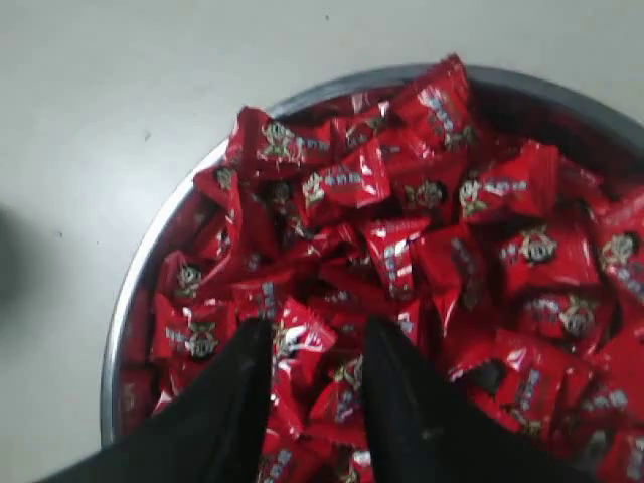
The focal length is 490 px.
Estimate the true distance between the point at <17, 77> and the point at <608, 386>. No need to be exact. 39 cm.
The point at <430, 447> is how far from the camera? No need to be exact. 7 cm.
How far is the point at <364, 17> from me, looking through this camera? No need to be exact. 26 cm.
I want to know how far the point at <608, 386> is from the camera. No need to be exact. 16 cm.
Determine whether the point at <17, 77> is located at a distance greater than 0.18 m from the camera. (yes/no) Yes.
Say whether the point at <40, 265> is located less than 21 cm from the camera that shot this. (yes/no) No.
